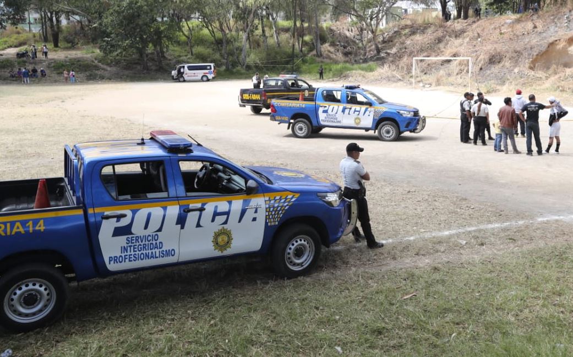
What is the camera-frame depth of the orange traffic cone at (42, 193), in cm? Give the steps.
Edge pixels: (40, 179), (43, 208)
Physical size parallel to the image plane ≈ 32.9 cm
Size in pixels = √((43 - 40)² + (208 - 179)²) = 29 px
Focal length ≈ 540 px
Depth = focal length × physical size / size in pixels = 540 × 32.9 / 29 = 612.6 cm
